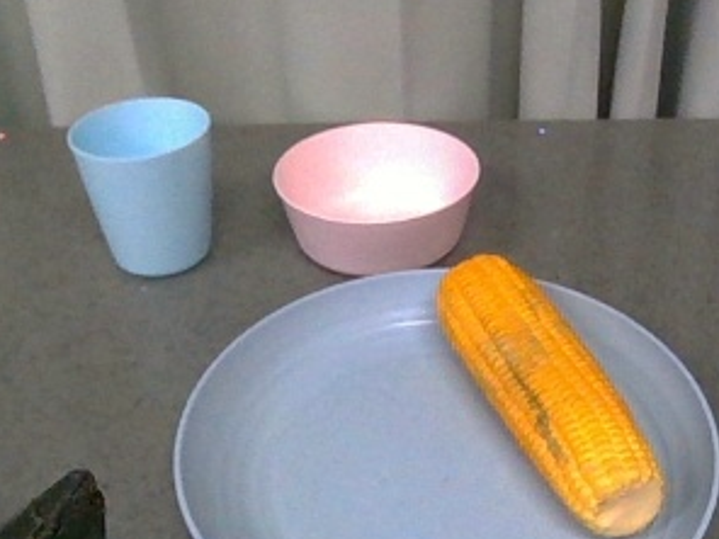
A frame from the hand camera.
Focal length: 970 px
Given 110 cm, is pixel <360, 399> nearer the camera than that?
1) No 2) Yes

2

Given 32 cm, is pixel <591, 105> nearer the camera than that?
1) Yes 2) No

2

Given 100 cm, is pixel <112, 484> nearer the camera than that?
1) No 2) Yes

2

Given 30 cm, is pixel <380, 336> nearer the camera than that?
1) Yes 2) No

2

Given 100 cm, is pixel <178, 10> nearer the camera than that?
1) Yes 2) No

1

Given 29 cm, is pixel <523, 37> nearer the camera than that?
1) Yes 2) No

2

